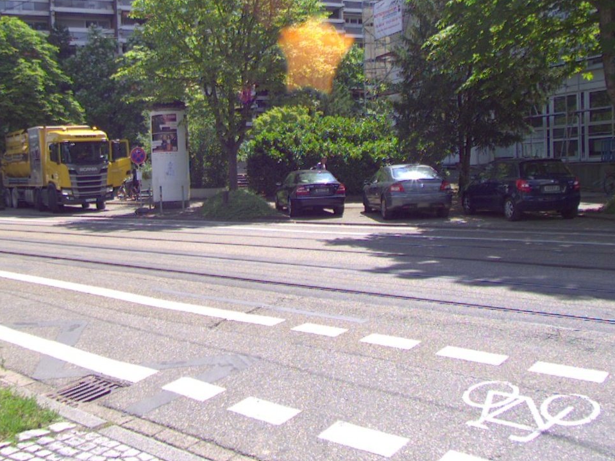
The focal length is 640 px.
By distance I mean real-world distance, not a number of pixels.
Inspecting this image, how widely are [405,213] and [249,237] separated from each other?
6.64 m

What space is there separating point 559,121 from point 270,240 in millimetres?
21618

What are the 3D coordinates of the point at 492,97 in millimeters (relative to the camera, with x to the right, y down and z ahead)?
(6102, -4312, 22266)

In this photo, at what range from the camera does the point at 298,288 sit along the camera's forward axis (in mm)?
7665

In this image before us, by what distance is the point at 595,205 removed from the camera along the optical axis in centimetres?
1823

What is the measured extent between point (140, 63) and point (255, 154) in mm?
7137

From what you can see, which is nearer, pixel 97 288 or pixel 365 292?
pixel 365 292

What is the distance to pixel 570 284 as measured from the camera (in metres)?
7.58

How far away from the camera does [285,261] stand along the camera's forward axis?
9.75 metres

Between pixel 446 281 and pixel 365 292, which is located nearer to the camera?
pixel 365 292

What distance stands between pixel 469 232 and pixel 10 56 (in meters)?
28.4

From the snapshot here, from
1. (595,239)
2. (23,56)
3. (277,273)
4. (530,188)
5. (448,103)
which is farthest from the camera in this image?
(23,56)

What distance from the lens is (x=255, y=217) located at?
19.5 meters

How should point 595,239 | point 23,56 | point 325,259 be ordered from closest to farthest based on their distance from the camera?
point 325,259 < point 595,239 < point 23,56

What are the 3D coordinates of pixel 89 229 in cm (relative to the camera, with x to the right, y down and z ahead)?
(-579, -2, 1632)

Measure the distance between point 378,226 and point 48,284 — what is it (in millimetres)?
8551

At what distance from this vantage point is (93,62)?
4405 centimetres

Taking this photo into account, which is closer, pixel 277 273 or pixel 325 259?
pixel 277 273

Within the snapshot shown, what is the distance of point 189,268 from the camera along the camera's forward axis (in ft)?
30.6

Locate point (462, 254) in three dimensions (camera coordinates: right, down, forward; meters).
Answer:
(2.26, 0.34, 9.93)

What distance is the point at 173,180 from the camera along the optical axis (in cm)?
2496

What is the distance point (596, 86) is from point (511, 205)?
56.6ft

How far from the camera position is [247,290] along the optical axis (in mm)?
7639
